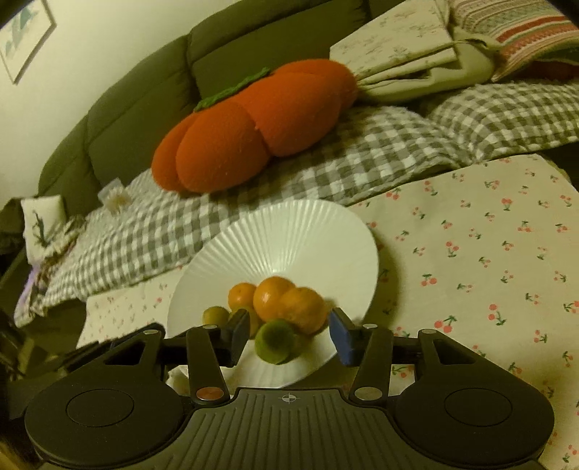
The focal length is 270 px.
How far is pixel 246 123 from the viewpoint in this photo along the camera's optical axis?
29.9 centimetres

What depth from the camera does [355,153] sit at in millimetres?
321

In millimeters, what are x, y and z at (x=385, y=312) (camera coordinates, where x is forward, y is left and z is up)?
(209, -78, -51)

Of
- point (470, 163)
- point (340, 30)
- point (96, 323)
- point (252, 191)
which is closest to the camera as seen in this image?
point (470, 163)

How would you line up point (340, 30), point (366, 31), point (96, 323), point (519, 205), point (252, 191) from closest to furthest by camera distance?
1. point (519, 205)
2. point (252, 191)
3. point (96, 323)
4. point (366, 31)
5. point (340, 30)

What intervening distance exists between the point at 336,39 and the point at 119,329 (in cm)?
84.3

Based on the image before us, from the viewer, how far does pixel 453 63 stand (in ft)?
1.000

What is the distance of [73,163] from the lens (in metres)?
0.873

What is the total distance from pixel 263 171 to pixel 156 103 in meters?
0.683

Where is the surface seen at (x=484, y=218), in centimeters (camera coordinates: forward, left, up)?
(21.8, -19.4, 3.2)

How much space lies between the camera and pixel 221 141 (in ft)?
0.990

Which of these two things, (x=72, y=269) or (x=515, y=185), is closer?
(x=515, y=185)

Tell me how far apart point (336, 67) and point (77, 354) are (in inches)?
18.47

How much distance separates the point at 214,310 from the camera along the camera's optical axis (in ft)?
0.751

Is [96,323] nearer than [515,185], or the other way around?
[515,185]

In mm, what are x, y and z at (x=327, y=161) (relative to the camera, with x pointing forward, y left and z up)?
(330, -47, 113)

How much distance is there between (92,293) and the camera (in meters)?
0.449

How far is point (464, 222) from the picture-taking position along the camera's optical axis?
0.748 ft

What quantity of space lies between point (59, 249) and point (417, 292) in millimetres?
1069

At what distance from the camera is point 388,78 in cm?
38.7

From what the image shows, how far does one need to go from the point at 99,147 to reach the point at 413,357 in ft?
3.979

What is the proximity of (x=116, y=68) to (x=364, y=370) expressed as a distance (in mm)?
1340

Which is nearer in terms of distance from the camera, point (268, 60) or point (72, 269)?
point (72, 269)
